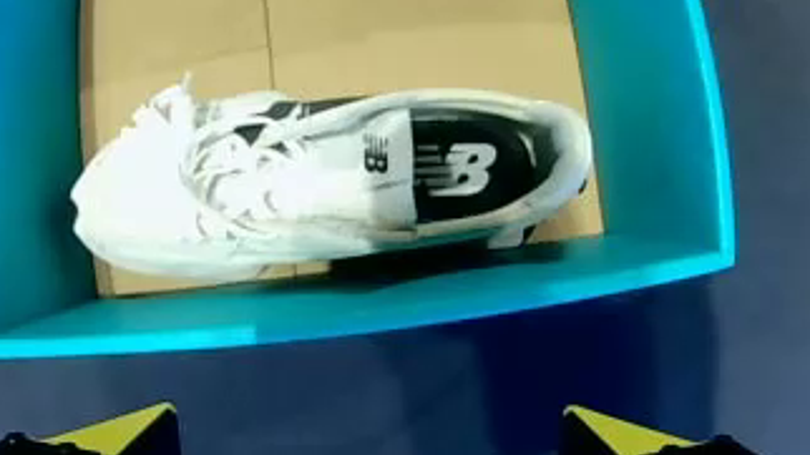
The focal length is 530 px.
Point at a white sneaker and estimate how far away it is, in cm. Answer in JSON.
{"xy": [338, 182], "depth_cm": 23.7}
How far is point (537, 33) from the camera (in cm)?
33.6
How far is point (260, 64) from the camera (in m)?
0.334
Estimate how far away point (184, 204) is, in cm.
25.0
